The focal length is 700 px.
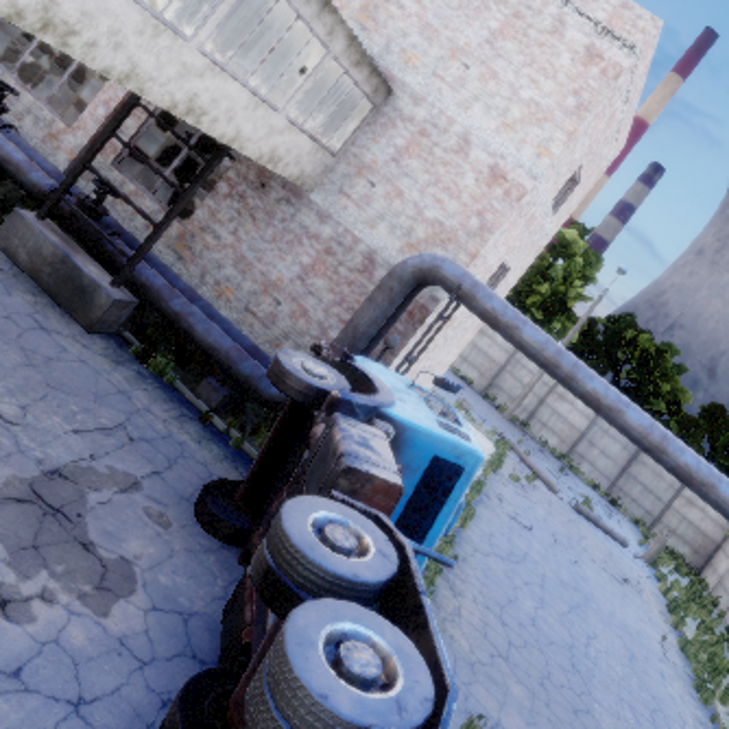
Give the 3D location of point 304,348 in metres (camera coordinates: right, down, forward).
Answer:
(-1.26, -0.50, 16.49)

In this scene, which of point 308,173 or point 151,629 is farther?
point 308,173

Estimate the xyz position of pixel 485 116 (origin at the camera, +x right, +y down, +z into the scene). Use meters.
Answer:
(2.77, -5.69, 15.06)

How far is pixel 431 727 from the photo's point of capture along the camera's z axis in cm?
596

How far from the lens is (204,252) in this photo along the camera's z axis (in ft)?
56.1

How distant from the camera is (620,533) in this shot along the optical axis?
1199 inches

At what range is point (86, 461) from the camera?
35.7 feet

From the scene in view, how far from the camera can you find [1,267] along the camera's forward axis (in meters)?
14.0

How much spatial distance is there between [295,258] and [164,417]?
4.93 m

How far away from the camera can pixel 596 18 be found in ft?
46.7

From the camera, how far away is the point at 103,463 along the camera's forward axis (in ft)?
36.2

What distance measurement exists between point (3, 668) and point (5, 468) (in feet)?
9.35

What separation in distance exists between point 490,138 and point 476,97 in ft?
3.41

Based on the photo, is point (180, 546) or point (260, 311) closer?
point (180, 546)

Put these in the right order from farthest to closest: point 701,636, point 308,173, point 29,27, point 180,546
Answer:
point 701,636 > point 308,173 > point 180,546 > point 29,27

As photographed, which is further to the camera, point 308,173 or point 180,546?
point 308,173

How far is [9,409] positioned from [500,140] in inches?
416

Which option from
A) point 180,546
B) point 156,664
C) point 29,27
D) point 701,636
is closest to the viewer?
point 29,27

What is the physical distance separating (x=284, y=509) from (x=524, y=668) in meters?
9.49

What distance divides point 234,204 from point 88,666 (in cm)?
1111

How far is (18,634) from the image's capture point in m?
7.90

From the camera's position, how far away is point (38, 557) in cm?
886

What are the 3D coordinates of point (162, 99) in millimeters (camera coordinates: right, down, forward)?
(-2894, -3923, 10240)
